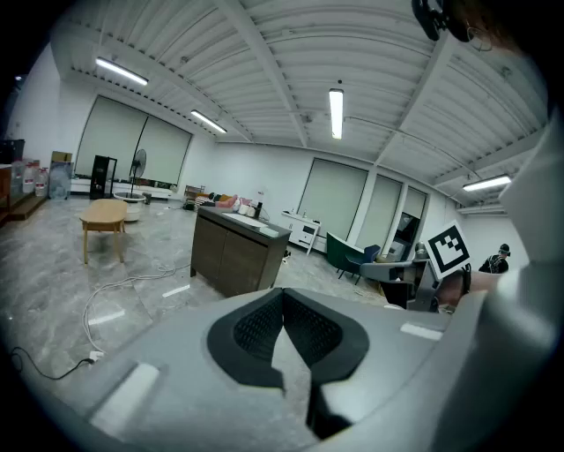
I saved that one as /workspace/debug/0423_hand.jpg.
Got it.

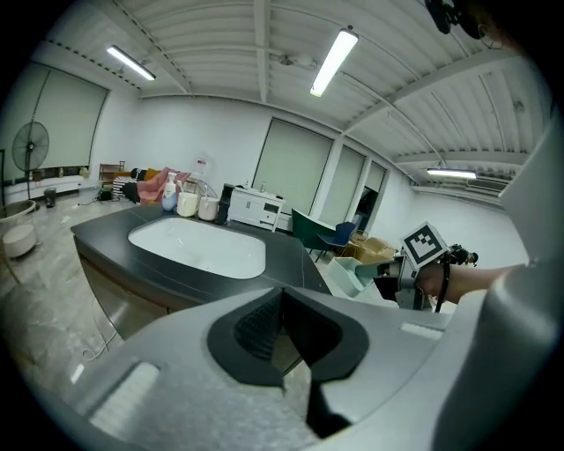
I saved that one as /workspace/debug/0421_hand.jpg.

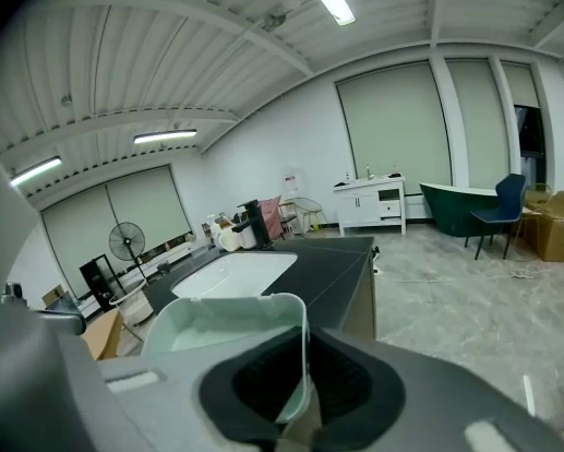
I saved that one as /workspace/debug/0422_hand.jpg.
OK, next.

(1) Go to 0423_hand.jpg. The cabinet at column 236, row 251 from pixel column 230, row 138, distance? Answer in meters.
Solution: 5.09
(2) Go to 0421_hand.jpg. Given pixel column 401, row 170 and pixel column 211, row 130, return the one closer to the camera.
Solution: pixel column 211, row 130
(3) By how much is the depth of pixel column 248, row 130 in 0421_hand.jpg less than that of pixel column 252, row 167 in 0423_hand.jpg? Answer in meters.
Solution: 1.61
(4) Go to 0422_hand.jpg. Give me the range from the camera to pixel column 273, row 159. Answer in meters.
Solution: 3.50
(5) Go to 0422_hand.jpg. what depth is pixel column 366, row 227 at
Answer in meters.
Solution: 2.62
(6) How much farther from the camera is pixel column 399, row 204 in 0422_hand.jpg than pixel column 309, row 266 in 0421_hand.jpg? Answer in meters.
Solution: 1.45
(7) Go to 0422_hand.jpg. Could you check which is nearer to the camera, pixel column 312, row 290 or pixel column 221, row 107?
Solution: pixel column 312, row 290
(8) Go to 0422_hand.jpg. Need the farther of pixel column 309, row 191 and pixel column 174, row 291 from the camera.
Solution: pixel column 309, row 191
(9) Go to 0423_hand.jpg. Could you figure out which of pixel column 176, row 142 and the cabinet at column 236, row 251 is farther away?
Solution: pixel column 176, row 142
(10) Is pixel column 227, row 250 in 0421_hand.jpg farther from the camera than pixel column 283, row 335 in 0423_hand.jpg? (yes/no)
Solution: No
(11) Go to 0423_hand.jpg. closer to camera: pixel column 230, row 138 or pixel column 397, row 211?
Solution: pixel column 397, row 211
